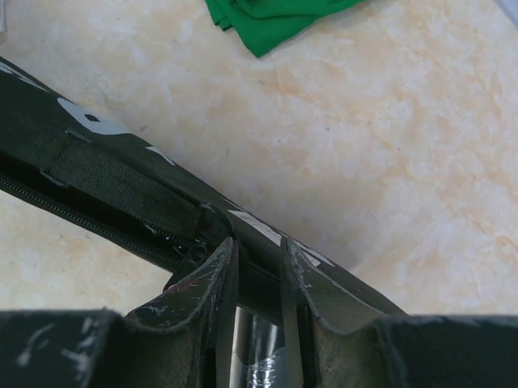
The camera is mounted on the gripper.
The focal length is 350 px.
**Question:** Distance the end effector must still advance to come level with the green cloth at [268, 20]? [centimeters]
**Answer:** 29.0 centimeters

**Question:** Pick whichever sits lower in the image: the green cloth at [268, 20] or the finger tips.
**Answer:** The finger tips

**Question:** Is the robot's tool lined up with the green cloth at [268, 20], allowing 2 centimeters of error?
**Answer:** No

